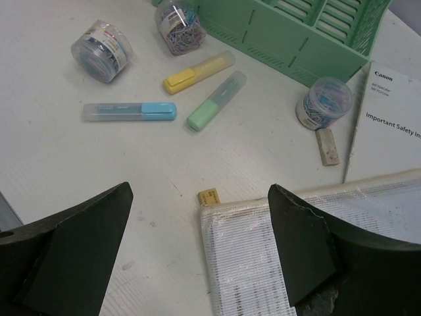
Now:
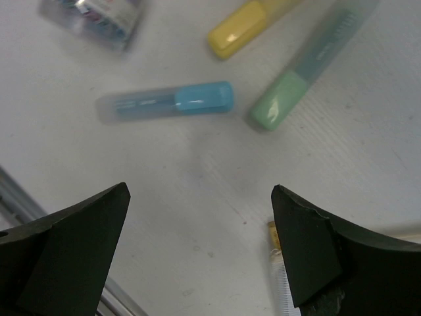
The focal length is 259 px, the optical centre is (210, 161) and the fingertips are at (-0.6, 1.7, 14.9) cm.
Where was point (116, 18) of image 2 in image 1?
[117, 58]
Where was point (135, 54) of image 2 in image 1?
[117, 87]
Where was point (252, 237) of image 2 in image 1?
[187, 207]
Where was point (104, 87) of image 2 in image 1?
[90, 101]
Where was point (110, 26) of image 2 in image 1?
[113, 61]
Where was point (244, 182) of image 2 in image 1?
[181, 165]
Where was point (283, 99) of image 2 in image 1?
[205, 112]
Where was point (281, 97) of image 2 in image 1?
[204, 111]
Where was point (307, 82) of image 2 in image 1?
[218, 106]
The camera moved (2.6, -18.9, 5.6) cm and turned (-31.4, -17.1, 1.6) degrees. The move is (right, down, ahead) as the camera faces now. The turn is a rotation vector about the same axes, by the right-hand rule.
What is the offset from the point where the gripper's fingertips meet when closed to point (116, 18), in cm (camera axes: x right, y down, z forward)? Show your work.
In image 1: (117, 58)
Lens distortion: small
Corrected for the turn = (117, 58) rotated by (31.4, 17.1, -1.6) degrees = (169, -158)
Disparity in y = -158 - 18 = -176 px
Pixels from centre = -158 - 161 = -319 px
Depth = (focal length · move down - pixels from centre · move ahead) / disparity = (259 · (-18.9) - (-319) · 5.6) / (-176) = (-4895.1 - (-1786.4)) / (-176) = -3108.7 / (-176) = 17.7 cm
Right of the camera ≈ -6.6 cm
Down from the camera ≈ -9.9 cm
From the fingertips = (right, down, depth) - fingertips = (-6.6, -9.9, 17.7) - (-0.6, 1.7, 14.9) = (-6.0, -11.6, 2.8) cm
Would the fingertips close on that exact spot? no
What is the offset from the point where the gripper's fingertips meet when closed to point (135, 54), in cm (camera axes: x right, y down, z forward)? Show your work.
In image 1: (117, 87)
Lens distortion: small
Corrected for the turn = (117, 87) rotated by (31.4, 17.1, -1.6) degrees = (176, -102)
Disparity in y = -102 - 54 = -156 px
Pixels from centre = -102 - 161 = -263 px
Depth = (focal length · move down - pixels from centre · move ahead) / disparity = (259 · (-18.9) - (-263) · 5.6) / (-156) = (-4895.1 - (-1472.8)) / (-156) = -3422.3 / (-156) = 21.9 cm
Right of the camera = (x - centre x) · depth / focal length = (135 - 210) · 21.9 / 259 = -6.3 cm
Down from the camera = (y - centre y) · depth / focal length = (54 - 161) · 21.9 / 259 = -9.0 cm
From the fingertips = (right, down, depth) - fingertips = (-6.3, -9.0, 21.9) - (-0.6, 1.7, 14.9) = (-5.7, -10.7, 7.0) cm
Would the fingertips close on that exact spot? no
